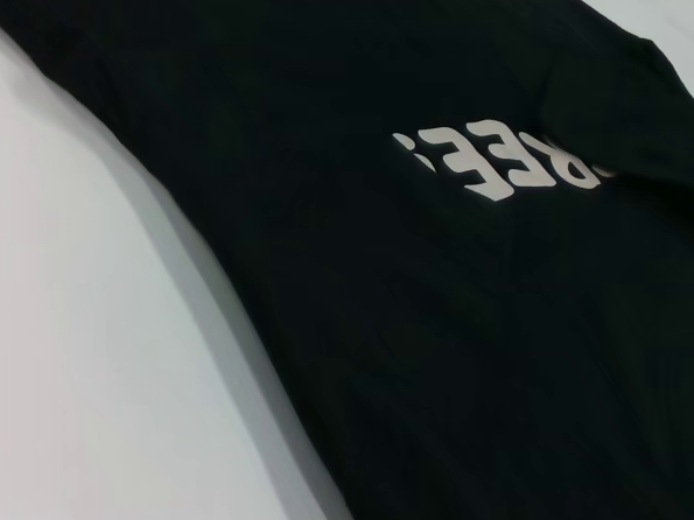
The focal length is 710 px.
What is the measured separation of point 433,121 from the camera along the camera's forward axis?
0.383m

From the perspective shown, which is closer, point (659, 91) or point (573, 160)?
point (573, 160)

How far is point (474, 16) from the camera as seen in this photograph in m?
0.508

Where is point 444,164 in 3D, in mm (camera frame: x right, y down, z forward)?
(49, -48, 358)

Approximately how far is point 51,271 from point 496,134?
265 mm

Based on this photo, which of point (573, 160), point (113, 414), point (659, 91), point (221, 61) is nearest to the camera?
point (113, 414)

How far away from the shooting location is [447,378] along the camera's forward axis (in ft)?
0.837

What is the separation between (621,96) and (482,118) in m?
0.153

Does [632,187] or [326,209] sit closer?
[326,209]

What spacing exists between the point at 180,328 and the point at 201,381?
21 millimetres

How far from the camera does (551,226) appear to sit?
361mm

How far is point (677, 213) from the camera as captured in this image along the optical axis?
0.430 m

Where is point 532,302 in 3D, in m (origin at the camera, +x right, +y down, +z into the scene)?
(0.080, 0.019, 0.310)

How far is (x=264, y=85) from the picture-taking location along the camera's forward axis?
1.099 ft

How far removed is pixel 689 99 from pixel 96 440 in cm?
50.4

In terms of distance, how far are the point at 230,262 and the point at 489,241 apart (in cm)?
13.3

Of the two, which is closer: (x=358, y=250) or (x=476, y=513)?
(x=476, y=513)

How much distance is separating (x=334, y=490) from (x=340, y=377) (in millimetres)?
37

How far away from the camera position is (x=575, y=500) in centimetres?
24.4

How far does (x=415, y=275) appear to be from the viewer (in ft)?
0.945

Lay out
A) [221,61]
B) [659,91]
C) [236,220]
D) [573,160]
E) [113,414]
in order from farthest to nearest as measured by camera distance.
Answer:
[659,91]
[573,160]
[221,61]
[236,220]
[113,414]

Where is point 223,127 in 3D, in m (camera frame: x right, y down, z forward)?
(-0.052, -0.056, 0.299)

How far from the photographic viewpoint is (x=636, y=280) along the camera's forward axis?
1.177 feet
